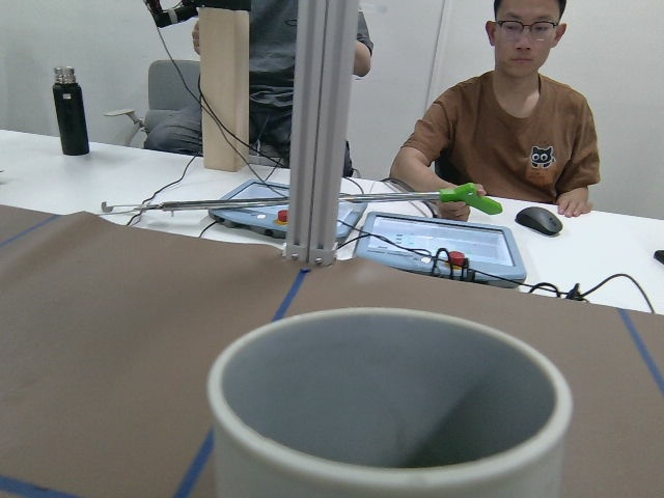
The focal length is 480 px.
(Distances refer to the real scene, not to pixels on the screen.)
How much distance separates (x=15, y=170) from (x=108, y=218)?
410mm

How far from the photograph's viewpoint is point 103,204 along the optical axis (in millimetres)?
1000

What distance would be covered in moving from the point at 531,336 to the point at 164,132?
126.6 cm

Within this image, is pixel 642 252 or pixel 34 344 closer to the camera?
pixel 34 344

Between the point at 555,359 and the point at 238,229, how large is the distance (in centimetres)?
63.7

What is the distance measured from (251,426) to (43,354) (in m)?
0.376

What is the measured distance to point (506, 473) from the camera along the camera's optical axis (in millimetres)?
102

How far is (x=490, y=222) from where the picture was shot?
110.6cm

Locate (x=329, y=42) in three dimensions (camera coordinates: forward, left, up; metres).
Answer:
(0.515, 0.004, 0.221)

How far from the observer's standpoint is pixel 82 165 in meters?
1.238

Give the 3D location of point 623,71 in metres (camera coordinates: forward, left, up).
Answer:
(2.181, -1.322, 0.806)

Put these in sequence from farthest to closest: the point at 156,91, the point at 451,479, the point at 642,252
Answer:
the point at 156,91
the point at 642,252
the point at 451,479

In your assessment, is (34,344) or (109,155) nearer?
(34,344)

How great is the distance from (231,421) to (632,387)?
1.612 ft

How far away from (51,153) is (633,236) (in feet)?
4.917

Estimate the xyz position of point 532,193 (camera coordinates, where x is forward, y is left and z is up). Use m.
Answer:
(1.402, -0.583, 0.158)

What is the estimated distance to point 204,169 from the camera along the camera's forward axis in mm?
1285

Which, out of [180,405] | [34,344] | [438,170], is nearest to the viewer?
[180,405]

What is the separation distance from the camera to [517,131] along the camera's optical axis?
1364 millimetres

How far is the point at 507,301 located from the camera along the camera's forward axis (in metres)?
0.601

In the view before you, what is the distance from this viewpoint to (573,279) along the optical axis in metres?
0.886

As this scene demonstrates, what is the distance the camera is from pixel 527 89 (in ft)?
4.391

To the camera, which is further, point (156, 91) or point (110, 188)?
point (156, 91)
